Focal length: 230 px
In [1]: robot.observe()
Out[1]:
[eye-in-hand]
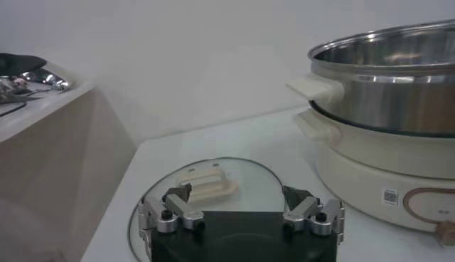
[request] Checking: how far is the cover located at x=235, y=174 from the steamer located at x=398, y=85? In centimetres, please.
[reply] 33.0
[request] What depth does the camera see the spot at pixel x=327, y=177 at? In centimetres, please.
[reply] 39.0
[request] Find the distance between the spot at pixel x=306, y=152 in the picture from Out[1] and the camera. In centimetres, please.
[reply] 50.8
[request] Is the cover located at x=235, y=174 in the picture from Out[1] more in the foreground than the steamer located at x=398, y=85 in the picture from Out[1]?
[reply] Nope.
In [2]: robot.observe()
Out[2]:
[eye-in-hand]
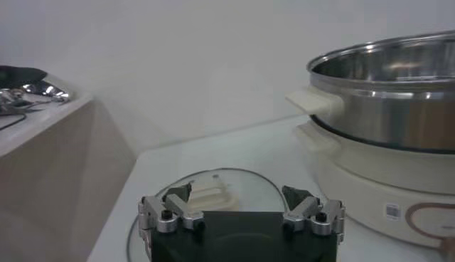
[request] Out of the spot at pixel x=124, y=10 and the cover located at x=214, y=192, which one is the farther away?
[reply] spot at pixel x=124, y=10
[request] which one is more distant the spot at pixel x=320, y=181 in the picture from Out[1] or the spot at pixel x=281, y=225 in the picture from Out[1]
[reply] spot at pixel x=320, y=181 in the picture from Out[1]
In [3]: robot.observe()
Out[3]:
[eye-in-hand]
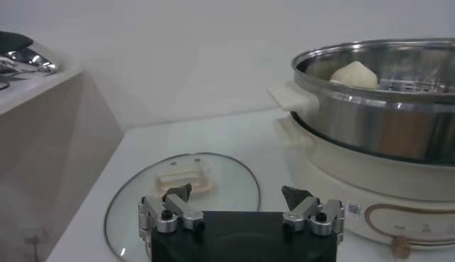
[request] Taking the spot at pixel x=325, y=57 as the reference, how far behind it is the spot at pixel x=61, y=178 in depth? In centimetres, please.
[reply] 38.7
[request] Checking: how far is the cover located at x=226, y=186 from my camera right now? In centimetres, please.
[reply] 45.5
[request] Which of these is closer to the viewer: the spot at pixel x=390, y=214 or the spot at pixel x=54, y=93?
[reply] spot at pixel x=390, y=214
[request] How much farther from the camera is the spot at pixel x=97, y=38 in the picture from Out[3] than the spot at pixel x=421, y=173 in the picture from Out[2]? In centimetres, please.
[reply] 35.3
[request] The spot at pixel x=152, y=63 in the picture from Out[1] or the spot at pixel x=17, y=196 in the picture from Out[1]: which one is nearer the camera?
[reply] spot at pixel x=152, y=63 in the picture from Out[1]
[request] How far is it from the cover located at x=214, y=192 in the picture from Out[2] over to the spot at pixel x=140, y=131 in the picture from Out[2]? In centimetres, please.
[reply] 40.5
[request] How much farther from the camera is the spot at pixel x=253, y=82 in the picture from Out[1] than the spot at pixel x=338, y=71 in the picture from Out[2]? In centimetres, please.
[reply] 26.3
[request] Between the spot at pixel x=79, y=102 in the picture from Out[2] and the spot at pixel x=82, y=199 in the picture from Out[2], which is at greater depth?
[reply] spot at pixel x=82, y=199 in the picture from Out[2]
